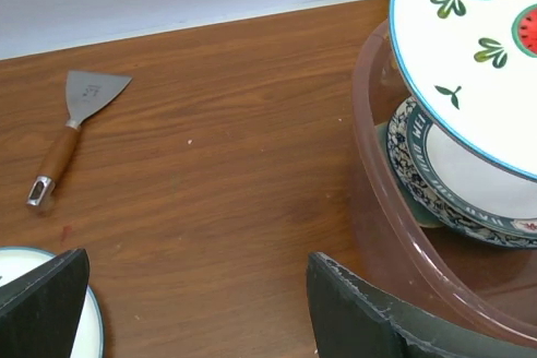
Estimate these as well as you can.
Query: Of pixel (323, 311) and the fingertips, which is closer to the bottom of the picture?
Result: Pixel (323, 311)
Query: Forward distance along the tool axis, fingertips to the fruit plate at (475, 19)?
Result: Approx. 15.7 centimetres
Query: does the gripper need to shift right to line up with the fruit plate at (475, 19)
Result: Yes
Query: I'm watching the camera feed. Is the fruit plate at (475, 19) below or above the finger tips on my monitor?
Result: Above
